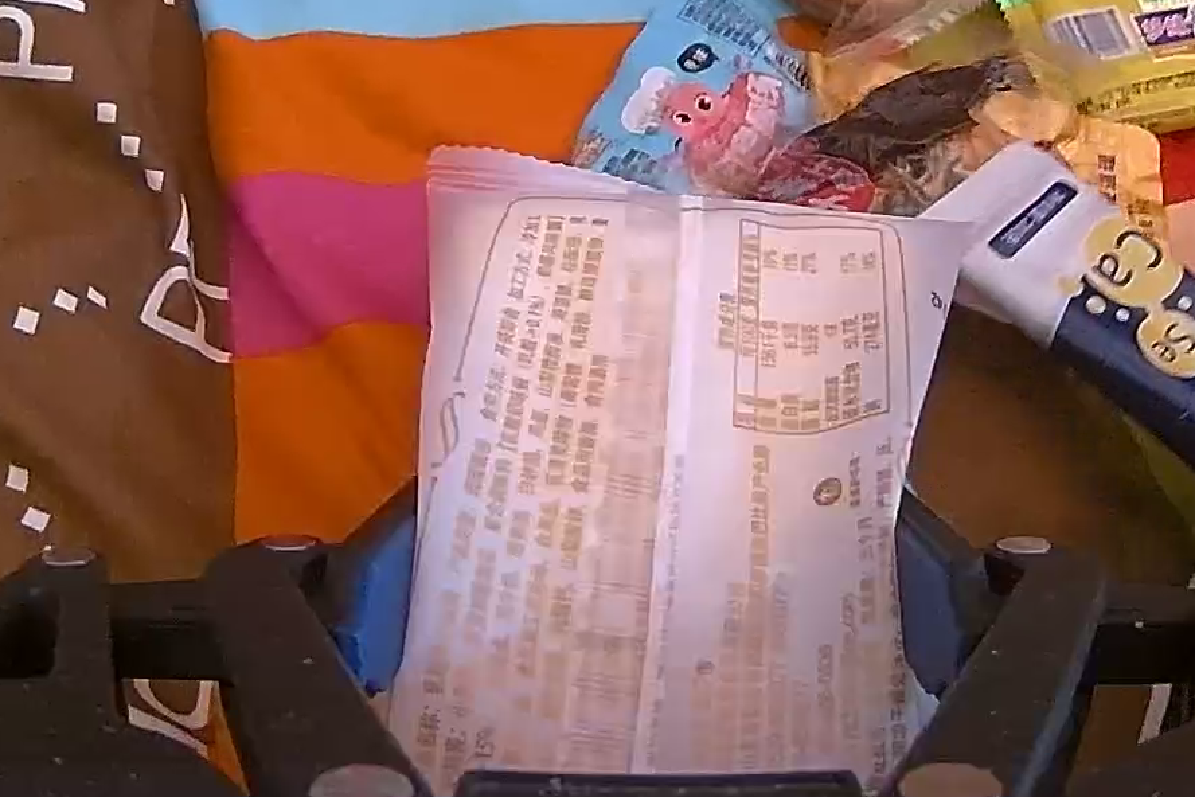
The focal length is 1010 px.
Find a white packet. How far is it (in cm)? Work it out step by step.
Pixel: (672, 398)
Edges: (419, 471), (895, 511)
Size in pixels = √((895 - 419)² + (511 - 471)²) = 478 px
Real size ≈ 6.6 cm
Distance = focal length × real size / size in pixels = 1010 × 6.6 / 478 = 13.9 cm
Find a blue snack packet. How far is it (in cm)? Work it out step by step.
Pixel: (710, 94)
Edges: (622, 59), (776, 150)
Size in pixels = √((776 - 622)² + (150 - 59)²) = 179 px
Real size ≈ 4.4 cm
Distance = focal length × real size / size in pixels = 1010 × 4.4 / 179 = 24.8 cm
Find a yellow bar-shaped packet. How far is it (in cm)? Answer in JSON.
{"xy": [1166, 51], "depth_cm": 26.8}
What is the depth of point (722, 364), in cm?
14.9
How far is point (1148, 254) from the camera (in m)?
0.194
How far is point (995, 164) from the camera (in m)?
0.216
